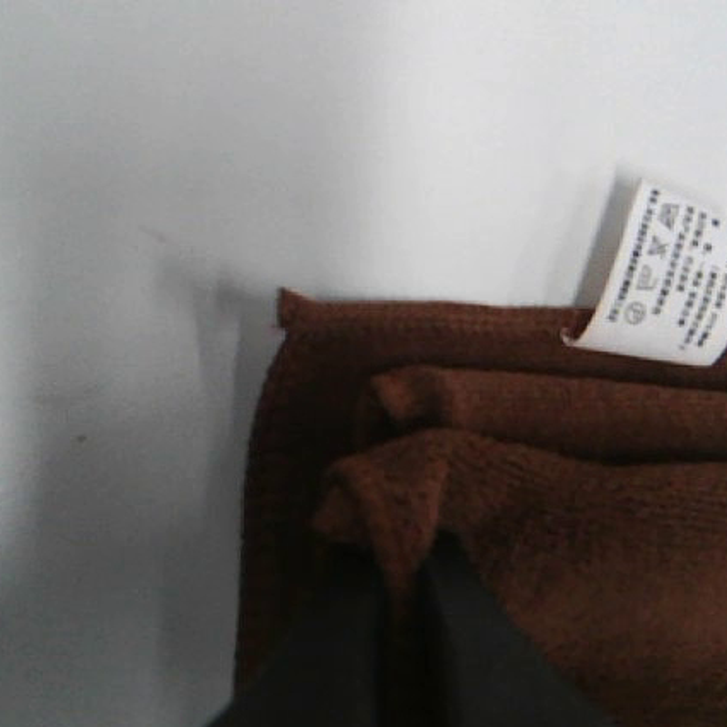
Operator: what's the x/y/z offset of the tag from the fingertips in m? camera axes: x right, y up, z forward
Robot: (0.043, 0.047, 0.016)
